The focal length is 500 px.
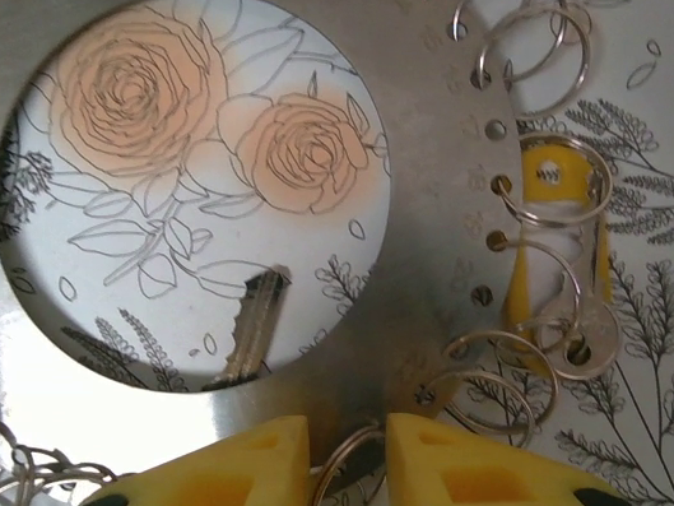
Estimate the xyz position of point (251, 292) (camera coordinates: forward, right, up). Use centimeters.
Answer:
(10.9, -1.9, -0.9)

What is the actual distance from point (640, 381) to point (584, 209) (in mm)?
38

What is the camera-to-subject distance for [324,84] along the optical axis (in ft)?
0.362

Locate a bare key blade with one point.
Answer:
(250,326)

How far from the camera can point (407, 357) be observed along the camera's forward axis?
0.106m

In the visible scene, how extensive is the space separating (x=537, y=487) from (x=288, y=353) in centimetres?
5.8

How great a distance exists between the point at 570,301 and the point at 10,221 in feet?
0.411

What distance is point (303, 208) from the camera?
10.9cm

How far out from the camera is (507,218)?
107 mm

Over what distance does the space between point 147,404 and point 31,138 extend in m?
0.066

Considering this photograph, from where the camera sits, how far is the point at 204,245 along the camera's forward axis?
0.360 feet

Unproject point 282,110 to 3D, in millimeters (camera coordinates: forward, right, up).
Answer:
(110, -12, 32)

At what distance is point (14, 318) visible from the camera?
0.363 ft

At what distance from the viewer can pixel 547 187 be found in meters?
0.106

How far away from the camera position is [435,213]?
10.8 centimetres
